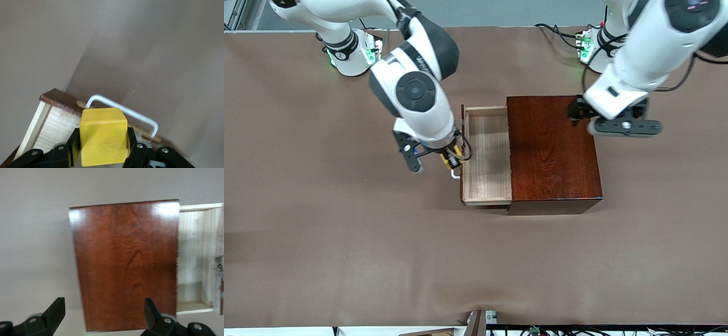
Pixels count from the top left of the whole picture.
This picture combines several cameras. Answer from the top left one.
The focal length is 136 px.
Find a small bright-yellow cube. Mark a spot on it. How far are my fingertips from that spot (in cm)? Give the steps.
Where the fingertips would meet: pixel (104, 133), depth: about 16.4 cm
Small bright-yellow cube: pixel (103, 136), depth: about 13.8 cm
Ahead = object depth - fingertip depth = 13.8 - 16.4 = -2.6 cm
Right of the fingertips: about 0.2 cm
Down from the fingertips: about -0.7 cm
Total distance = sqrt(ahead^2 + right^2 + down^2) = sqrt((-2.6)^2 + 0.2^2 + (-0.7)^2) = 2.7 cm
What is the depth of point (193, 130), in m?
0.479
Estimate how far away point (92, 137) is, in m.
0.136
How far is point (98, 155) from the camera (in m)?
0.139
